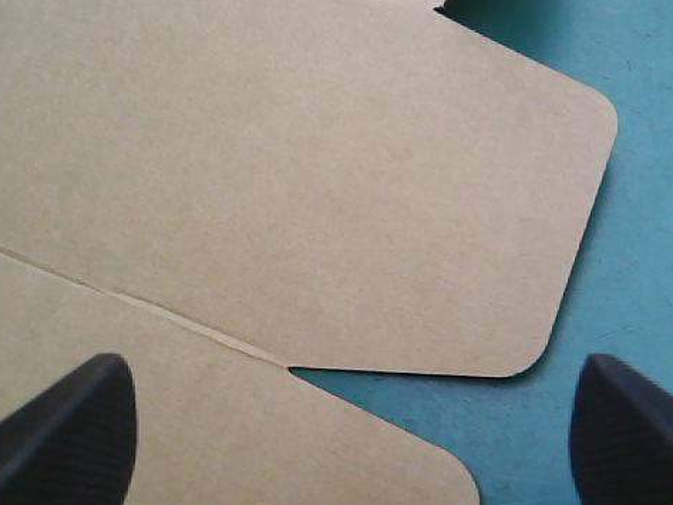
Q1. Give me the depth of the box near (246, 152). Measure in centimetres.
A1. roughly 34.1 centimeters

Q2. Give me the depth of the point at (327, 306). Measure in centimetres.
A2. roughly 30.0 centimeters

Q3. Give me the depth of the point at (295, 12). Measure in centimetres.
A3. roughly 36.8 centimeters

Q4. Give me the depth of the point at (586, 155). Measure in centimetres.
A4. roughly 29.3 centimeters

Q5. Give me the depth of the point at (581, 282). Measure in centimetres.
A5. roughly 27.6 centimeters

Q6. Give me the depth of the point at (465, 218). Measure in centimetres.
A6. roughly 29.8 centimeters

Q7. I want to know how far the point at (581, 282) is from the box near (246, 152). Measure in centimetres.
A7. roughly 16.5 centimeters

